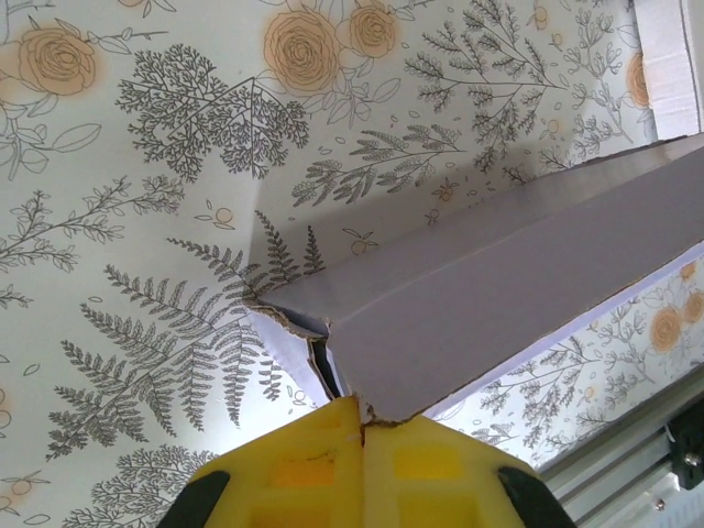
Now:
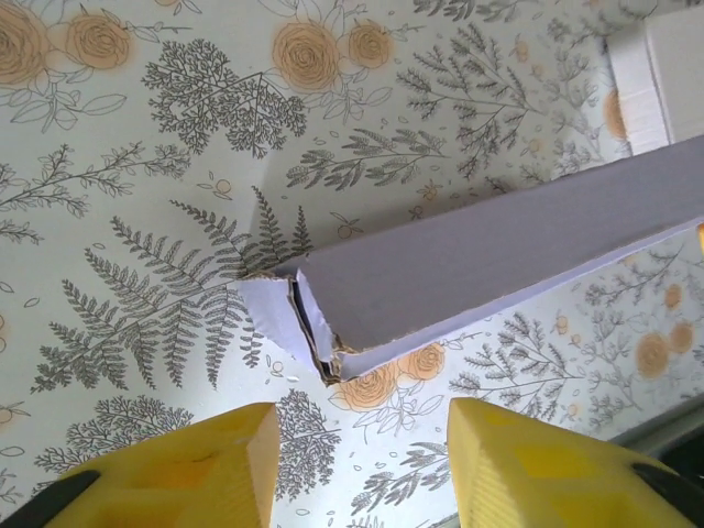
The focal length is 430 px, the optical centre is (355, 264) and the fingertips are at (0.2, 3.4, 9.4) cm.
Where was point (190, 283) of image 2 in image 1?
[200, 324]
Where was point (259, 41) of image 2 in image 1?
[246, 39]
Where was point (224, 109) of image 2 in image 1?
[216, 126]
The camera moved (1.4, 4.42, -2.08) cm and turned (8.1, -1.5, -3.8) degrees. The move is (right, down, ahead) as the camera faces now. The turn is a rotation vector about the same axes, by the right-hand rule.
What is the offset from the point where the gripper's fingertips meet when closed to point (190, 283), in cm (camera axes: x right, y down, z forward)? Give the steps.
In image 1: (200, 324)
Lens distortion: small
Without the rotation = (200, 324) rotated by (-8.1, 1.5, 3.8) degrees = (203, 376)
Disparity in y = 376 − 283 = 93 px
Pixels from centre = 376 − 264 = 112 px
Depth = (focal length × move down − pixels from centre × move ahead) / disparity = (430 × 4.42 − 112 × (-2.08)) / 93 = (1900.6 − (-232.96)) / 93 = 2133.56 / 93 = 22.9 cm
Right of the camera = (x − centre x) × depth / focal length = (190 − 355) × 22.9 / 430 = -8.8 cm
Down from the camera = (y − centre y) × depth / focal length = (283 − 264) × 22.9 / 430 = 1.0 cm
From the fingertips = (right, down, depth) − fingertips = (-8.8, 1.0, 22.9) − (0.2, 3.4, 9.4) = (-9.0, -2.4, 13.5) cm
Between the fingers? no
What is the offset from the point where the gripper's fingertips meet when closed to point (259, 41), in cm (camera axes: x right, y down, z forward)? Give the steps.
In image 1: (246, 39)
Lens distortion: small
Without the rotation = (246, 39) rotated by (-8.1, 1.5, 3.8) degrees = (276, 107)
Disparity in y = 107 − 41 = 66 px
Pixels from centre = 107 − 264 = -157 px
Depth = (focal length × move down − pixels from centre × move ahead) / disparity = (430 × 4.42 − (-157) × (-2.08)) / 66 = (1900.6 − 326.56) / 66 = 1574.04 / 66 = 23.8 cm
Right of the camera ≈ -5.4 cm
Down from the camera ≈ -12.5 cm
From the fingertips = (right, down, depth) − fingertips = (-5.4, -12.5, 23.8) − (0.2, 3.4, 9.4) = (-5.6, -15.9, 14.4) cm
Between the fingers? no
